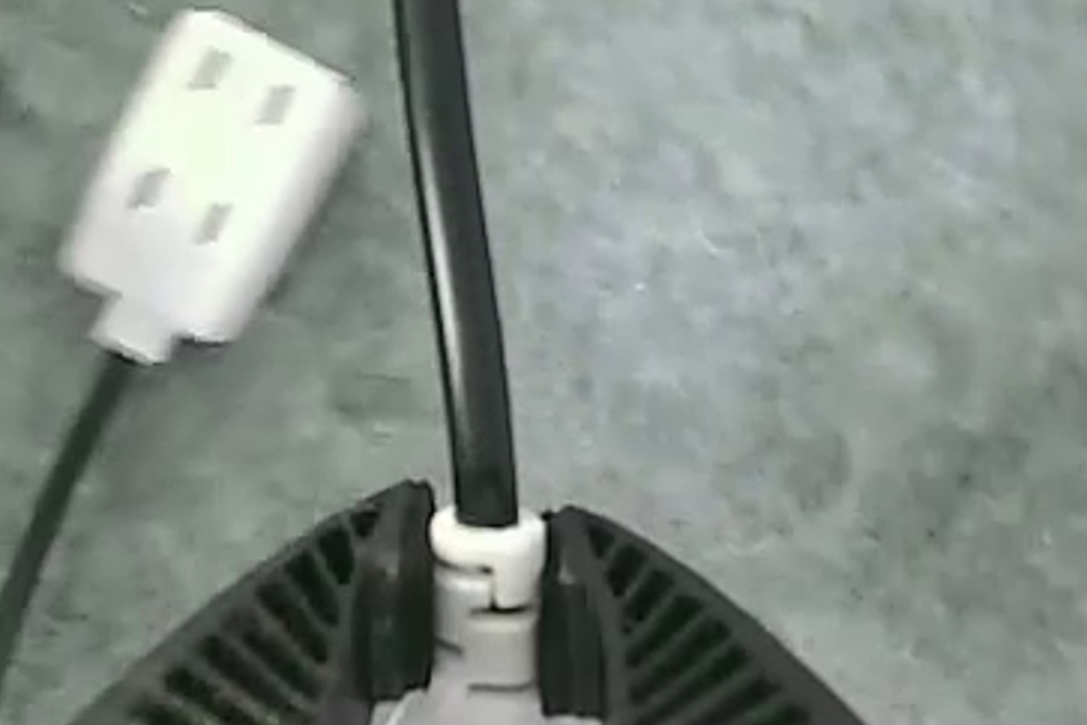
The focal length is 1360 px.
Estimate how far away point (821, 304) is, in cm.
24.6
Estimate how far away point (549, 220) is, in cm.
25.1
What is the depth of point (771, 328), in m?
0.246
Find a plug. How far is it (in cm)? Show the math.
Location: (238, 127)
Endpoints: (126, 354), (280, 46)
Apparent size = sqrt((280 - 126)^2 + (354 - 46)^2) = 344 px
Real size: about 6.1 cm
Depth = focal length * real size / apparent size = 1360 * 6.1 / 344 = 24.1 cm
